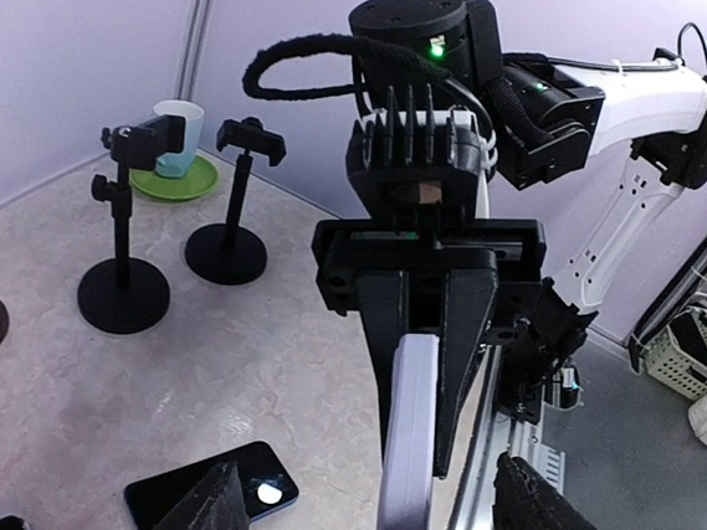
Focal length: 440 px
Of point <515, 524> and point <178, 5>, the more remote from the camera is point <178, 5>.
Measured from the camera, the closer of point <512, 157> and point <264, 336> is point <512, 157>.
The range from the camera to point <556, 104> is 8.7 inches.
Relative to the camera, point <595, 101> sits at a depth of 9.0 inches.
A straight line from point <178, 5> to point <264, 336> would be 24.4 inches long.
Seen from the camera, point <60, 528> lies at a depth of 10.1 inches.
